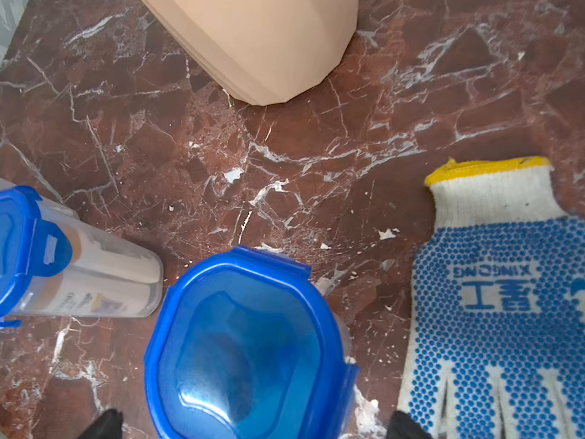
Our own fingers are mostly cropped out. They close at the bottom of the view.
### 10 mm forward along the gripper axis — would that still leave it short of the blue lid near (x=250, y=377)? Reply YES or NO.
YES.

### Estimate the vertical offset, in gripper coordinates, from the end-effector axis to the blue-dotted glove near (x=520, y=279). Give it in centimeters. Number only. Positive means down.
2.6

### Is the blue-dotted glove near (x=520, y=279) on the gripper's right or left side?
right

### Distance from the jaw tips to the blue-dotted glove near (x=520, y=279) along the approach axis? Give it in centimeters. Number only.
11.9

